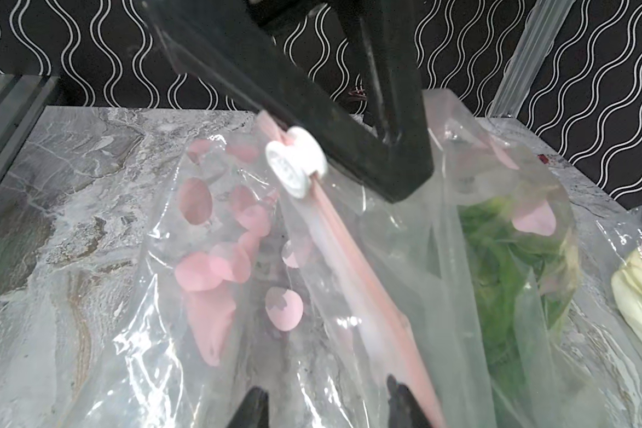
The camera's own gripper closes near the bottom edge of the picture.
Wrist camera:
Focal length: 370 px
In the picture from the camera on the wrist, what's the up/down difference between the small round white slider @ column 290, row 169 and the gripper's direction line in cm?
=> Target offset 5.2 centimeters up.
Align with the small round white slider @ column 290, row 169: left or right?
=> Pretty sure it's left.
